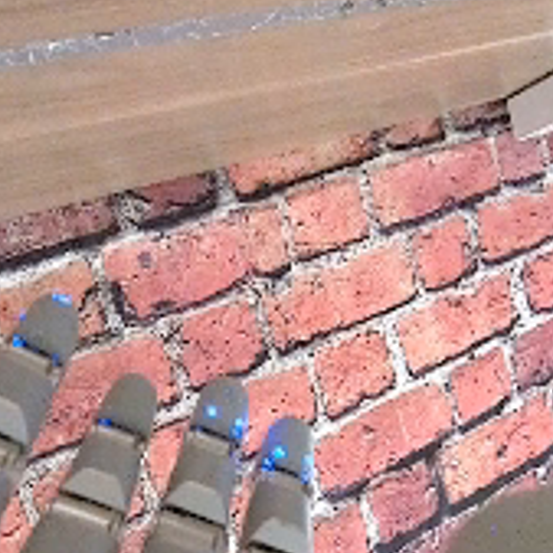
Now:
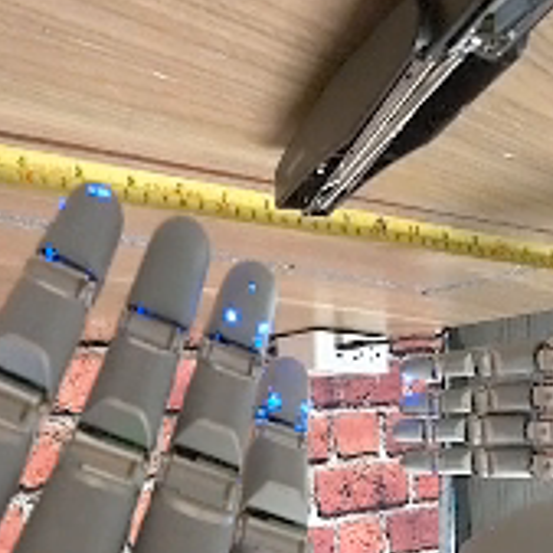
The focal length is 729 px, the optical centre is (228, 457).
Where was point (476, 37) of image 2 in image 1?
out of view
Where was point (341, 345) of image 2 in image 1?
out of view
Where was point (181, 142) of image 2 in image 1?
out of view
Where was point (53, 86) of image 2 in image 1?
out of view
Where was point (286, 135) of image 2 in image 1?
out of view
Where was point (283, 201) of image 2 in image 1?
out of view
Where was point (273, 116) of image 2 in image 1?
out of view
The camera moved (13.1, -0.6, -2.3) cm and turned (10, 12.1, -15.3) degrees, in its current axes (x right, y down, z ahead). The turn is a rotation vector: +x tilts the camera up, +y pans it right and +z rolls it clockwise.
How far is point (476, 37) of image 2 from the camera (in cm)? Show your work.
Same point in image 1: out of view, so can't triangulate
Estimated depth ≈ 19.4 cm
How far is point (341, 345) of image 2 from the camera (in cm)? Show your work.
Same point in image 1: out of view, so can't triangulate
Estimated depth ≈ 89.5 cm
